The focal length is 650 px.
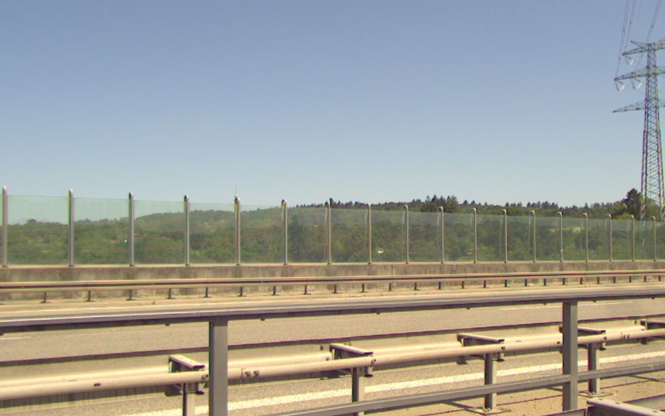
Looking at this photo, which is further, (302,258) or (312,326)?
(302,258)

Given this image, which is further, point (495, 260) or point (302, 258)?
point (495, 260)

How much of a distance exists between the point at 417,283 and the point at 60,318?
16505 millimetres

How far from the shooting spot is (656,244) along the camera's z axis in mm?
38359

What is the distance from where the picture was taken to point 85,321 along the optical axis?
46.9ft

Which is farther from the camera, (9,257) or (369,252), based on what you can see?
(369,252)

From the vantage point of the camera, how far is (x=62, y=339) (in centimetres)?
1117

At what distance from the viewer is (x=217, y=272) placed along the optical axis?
24501 millimetres

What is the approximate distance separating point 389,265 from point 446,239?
11.6ft

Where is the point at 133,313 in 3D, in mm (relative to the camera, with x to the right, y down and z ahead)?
(-4955, 2518, 16225)

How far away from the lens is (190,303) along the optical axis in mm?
19430

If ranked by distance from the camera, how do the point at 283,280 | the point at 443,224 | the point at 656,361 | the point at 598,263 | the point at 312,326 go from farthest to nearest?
1. the point at 598,263
2. the point at 443,224
3. the point at 283,280
4. the point at 312,326
5. the point at 656,361

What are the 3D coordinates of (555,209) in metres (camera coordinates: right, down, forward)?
(11.86, 0.10, 34.52)

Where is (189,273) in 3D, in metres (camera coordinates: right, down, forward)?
(-4.98, 2.19, 22.74)

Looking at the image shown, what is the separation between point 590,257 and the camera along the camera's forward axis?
3517 centimetres

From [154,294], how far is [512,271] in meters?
16.7

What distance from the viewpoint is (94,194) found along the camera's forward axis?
2280cm

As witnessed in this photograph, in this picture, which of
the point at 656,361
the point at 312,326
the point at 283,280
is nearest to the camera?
the point at 656,361

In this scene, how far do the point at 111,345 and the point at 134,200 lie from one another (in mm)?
13392

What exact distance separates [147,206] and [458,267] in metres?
14.5

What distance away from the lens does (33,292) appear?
13.6 m

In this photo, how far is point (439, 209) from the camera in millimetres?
30498

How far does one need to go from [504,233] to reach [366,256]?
8.31 m
